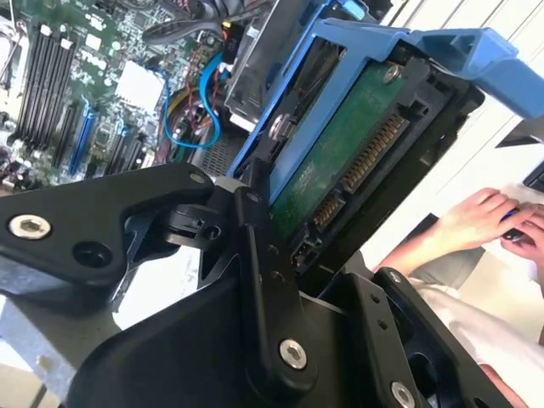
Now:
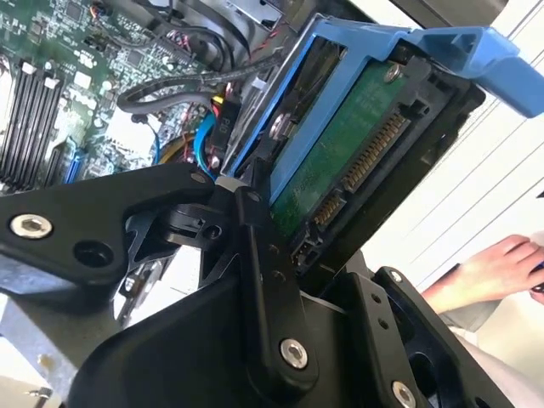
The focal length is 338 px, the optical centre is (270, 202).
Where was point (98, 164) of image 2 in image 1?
[108, 122]
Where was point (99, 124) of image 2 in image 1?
[109, 83]
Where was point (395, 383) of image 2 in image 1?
on the gripper
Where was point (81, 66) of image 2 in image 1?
[91, 29]
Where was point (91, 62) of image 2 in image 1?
[101, 25]
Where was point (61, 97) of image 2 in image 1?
[74, 58]
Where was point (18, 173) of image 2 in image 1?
[35, 133]
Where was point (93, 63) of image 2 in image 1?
[103, 26]
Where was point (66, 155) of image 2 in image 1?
[79, 113]
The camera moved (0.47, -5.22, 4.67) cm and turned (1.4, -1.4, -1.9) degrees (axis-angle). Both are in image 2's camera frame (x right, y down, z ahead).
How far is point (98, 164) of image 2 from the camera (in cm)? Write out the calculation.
Same point in image 1: (108, 122)
Lens distortion: small
Corrected for the turn = (108, 122) rotated by (-1.4, 1.4, 1.9) degrees = (121, 126)
Disparity in y = 126 - 164 = -38 px
Pixels from centre = 126 - 202 = -76 px
Depth = (focal length × move down - pixels from centre × move ahead) / disparity = (338 × (-5.22) - (-76) × 4.67) / (-38) = (-1764.36 - (-354.92)) / (-38) = -1409.44 / (-38) = 37.1 cm
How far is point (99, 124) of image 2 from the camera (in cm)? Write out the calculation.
Same point in image 1: (109, 83)
Lens distortion: small
Corrected for the turn = (109, 83) rotated by (-1.4, 1.4, 1.9) degrees = (124, 88)
Disparity in y = 88 - 124 = -36 px
Pixels from centre = 88 - 202 = -114 px
Depth = (focal length × move down - pixels from centre × move ahead) / disparity = (338 × (-5.22) - (-114) × 4.67) / (-36) = (-1764.36 - (-532.38)) / (-36) = -1231.98 / (-36) = 34.2 cm
